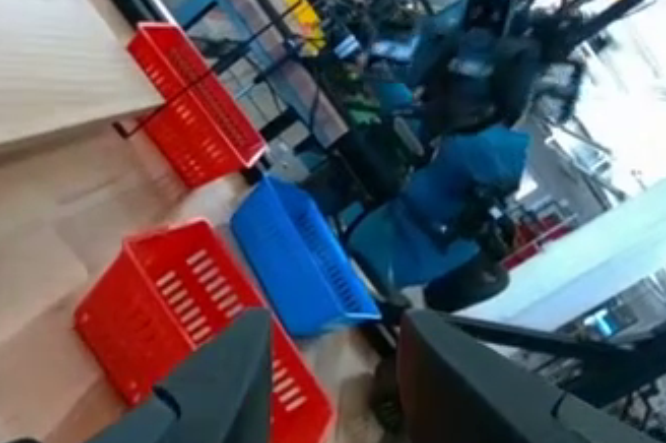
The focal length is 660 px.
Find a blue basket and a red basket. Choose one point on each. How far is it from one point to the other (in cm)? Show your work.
Blue basket: pixel (315, 291), depth ≈ 59.3 cm
Red basket: pixel (204, 133), depth ≈ 59.1 cm
Difference in the image plane ≈ 17.4 cm
Depth difference = 59.3 − 59.1 = 0.2 cm
Distance = √(difference in the image plane² + depth difference²) = √(17.4² + 0.2²) = 17.4 cm
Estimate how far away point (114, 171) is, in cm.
49.4
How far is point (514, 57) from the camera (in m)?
0.580
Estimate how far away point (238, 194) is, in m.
0.713
